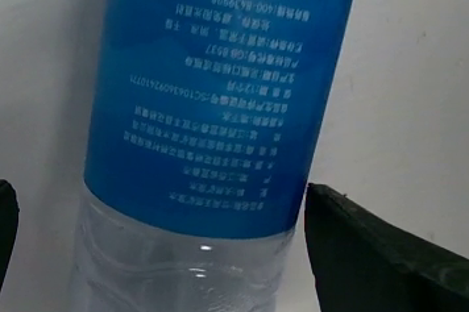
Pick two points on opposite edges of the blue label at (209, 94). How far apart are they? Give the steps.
True size ~ 5.6 cm
Endpoints: (97, 76), (323, 114)
Size in pixels = sqrt((323 - 97)**2 + (114 - 76)**2) = 229 px
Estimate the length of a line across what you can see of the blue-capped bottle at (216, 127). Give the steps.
True size ~ 5.5 cm
Endpoints: (93, 110), (315, 141)
Size in pixels = sqrt((315 - 93)**2 + (141 - 110)**2) = 224 px
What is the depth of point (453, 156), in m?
0.199
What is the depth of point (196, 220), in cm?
12.2
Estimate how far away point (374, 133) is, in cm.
19.0
